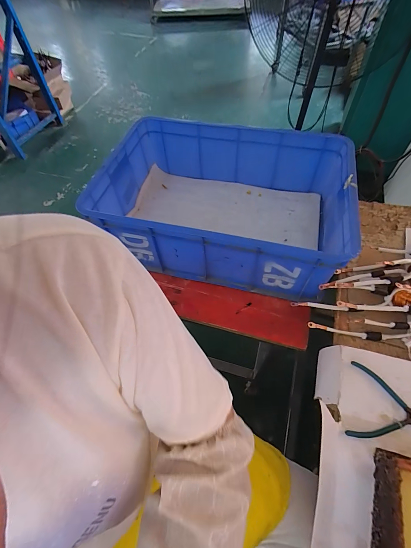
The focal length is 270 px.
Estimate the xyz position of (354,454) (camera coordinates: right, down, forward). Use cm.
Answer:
(24.0, 29.1, 43.5)

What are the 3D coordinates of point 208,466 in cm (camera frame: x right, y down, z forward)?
(0.3, 18.0, 25.2)

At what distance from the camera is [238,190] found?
889mm

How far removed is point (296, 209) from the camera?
0.82m

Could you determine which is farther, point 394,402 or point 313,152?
point 313,152

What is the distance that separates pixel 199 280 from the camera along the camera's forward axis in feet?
2.32

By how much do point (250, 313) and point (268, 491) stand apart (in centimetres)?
34.1

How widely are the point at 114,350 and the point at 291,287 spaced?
53.7 cm

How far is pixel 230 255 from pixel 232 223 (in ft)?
0.93

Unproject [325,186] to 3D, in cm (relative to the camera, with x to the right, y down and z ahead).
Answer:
(37.4, -27.3, 83.9)

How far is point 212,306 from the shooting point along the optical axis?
2.210 feet

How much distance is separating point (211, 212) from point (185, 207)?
0.289 ft

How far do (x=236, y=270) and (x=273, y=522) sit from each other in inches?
18.17

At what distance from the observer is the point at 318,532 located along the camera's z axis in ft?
1.25

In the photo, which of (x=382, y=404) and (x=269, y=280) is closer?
(x=382, y=404)

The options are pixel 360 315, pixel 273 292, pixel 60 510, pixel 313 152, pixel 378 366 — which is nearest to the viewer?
pixel 60 510

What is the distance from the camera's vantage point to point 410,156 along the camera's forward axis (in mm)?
1454

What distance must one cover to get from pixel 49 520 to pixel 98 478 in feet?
0.12

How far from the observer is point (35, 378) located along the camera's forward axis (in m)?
0.17

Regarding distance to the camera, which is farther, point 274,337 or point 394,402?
point 274,337

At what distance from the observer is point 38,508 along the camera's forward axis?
0.18 metres

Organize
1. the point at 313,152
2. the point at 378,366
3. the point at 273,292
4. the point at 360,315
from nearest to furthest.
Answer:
1. the point at 378,366
2. the point at 360,315
3. the point at 273,292
4. the point at 313,152

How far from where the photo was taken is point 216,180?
909mm
